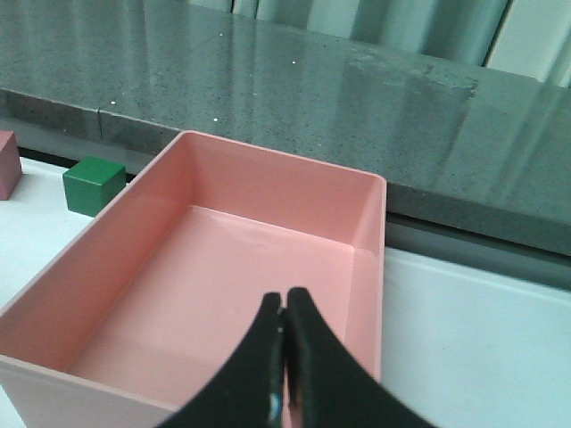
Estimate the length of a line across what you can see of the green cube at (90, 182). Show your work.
True size: about 7.2 cm
Endpoints: (67, 206), (112, 162)
Size in the image = sqrt((112 - 67)^2 + (206 - 162)^2) = 63 px
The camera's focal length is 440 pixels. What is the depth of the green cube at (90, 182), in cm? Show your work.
Distance = focal length * true size / size in the image = 440 * 7.2 / 63 = 50.3 cm
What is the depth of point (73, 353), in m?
0.359
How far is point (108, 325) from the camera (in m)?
0.392
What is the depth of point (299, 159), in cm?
49.5
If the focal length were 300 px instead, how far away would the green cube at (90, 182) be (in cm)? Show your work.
Distance = focal length * true size / size in the image = 300 * 7.2 / 63 = 34.3 cm
